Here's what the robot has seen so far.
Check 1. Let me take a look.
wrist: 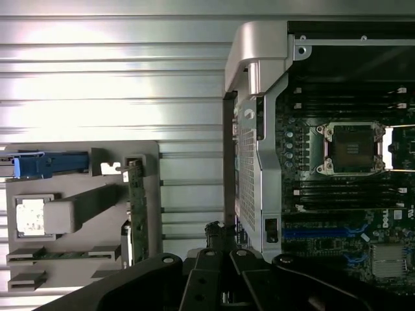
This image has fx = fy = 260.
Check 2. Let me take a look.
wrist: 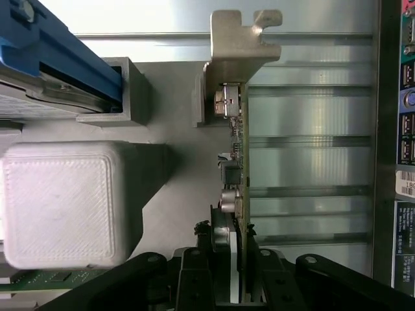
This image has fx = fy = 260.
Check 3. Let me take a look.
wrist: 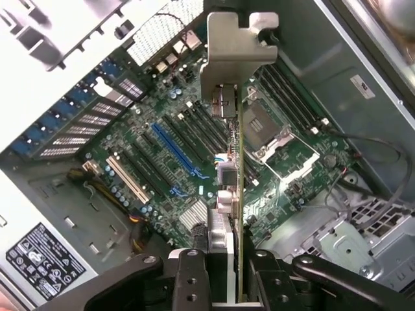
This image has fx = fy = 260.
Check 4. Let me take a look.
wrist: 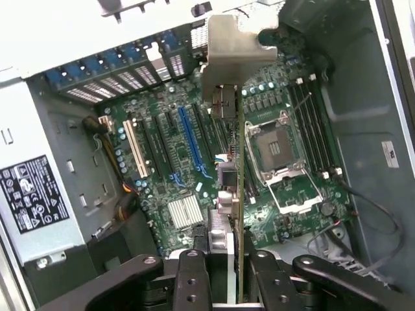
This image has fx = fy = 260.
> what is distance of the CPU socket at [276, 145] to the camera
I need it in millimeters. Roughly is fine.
about 386 mm
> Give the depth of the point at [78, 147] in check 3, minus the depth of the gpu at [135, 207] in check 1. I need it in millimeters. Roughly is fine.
69 mm
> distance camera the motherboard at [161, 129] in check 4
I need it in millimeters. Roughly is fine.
about 382 mm
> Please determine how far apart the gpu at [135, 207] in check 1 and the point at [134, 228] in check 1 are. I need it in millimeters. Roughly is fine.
about 24 mm
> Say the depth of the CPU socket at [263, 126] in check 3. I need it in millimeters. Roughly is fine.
about 383 mm
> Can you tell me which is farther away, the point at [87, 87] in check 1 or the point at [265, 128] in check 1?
the point at [87, 87] in check 1
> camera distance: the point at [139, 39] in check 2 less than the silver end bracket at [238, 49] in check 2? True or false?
false
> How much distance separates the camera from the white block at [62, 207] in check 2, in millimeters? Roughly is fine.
about 54 mm
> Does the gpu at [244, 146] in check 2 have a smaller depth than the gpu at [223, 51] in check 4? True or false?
false
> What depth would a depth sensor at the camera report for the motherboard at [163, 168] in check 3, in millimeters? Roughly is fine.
about 387 mm
